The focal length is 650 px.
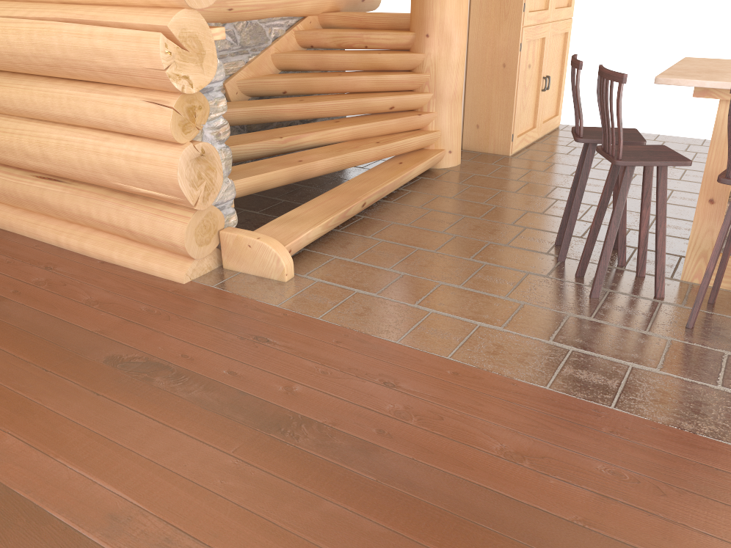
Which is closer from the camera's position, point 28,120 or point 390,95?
point 28,120

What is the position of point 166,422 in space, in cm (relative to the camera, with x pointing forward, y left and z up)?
(287, 88, -65)

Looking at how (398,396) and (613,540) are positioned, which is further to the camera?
(398,396)

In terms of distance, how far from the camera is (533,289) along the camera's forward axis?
4071 millimetres

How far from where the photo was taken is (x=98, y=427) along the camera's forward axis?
112 inches

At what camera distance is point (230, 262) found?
14.2 feet

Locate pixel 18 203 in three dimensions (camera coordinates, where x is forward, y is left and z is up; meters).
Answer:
(4.99, 2.65, 0.54)

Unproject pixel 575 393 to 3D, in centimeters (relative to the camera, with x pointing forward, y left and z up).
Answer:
(305, -99, -56)

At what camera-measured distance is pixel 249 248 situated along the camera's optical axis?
166 inches

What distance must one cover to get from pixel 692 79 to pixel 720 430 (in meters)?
1.97

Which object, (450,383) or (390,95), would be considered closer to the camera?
(450,383)

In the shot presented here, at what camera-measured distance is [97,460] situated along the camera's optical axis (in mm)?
2646

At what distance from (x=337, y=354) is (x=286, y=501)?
3.45ft

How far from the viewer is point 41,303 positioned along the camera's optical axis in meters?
3.93

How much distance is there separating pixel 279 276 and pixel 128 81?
147 centimetres

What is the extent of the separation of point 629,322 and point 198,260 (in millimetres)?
2663

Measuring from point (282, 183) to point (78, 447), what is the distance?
9.06 ft

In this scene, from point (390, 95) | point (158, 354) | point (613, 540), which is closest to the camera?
point (613, 540)

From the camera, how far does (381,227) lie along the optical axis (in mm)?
5091

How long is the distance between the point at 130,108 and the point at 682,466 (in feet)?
11.4

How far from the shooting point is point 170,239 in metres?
4.12

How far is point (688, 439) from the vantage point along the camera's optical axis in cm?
274

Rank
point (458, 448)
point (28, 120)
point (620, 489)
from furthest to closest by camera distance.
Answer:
point (28, 120) → point (458, 448) → point (620, 489)
